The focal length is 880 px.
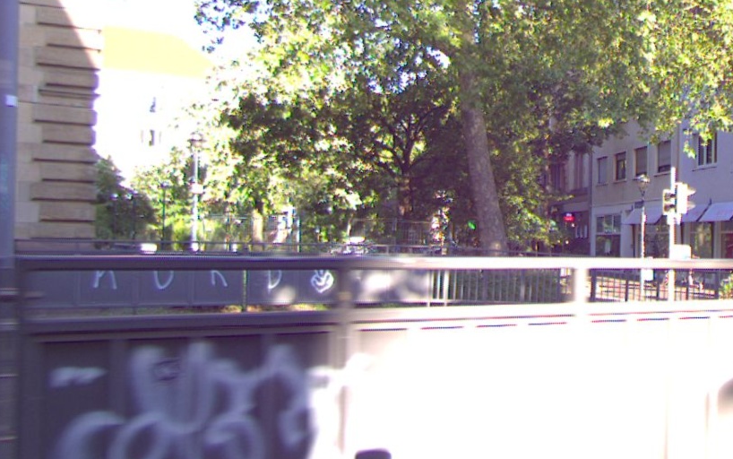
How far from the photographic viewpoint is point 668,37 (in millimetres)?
20497

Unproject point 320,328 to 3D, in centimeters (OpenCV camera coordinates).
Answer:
(-52, 116, 1110)

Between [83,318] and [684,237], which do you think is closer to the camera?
[83,318]

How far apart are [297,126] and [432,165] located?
6.63 m

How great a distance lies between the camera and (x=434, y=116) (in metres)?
29.7

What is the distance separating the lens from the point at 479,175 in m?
20.5

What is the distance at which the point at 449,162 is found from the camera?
1150 inches

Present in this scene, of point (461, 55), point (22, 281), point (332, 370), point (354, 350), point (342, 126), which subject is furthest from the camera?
point (342, 126)

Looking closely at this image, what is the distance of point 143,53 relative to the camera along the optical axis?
84.9m

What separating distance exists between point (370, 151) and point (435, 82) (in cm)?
369

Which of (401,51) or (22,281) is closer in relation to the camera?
(22,281)

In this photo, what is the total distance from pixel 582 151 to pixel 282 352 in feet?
143

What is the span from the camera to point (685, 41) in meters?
22.6

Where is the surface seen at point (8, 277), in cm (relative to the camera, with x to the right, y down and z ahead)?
(-73, 10, 204)

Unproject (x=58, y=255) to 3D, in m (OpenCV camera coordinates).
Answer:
(-0.63, 0.05, 2.02)

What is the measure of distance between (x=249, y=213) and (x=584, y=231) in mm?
28711

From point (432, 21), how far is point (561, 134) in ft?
96.7

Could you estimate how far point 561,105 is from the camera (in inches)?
1736

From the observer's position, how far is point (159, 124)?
70206 mm

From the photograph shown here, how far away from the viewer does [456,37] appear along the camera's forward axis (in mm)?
20613

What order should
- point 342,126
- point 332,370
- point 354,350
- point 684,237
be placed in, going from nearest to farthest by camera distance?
point 332,370 < point 354,350 < point 342,126 < point 684,237

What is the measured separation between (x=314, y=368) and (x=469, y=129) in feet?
40.7

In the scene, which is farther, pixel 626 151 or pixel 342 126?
pixel 626 151
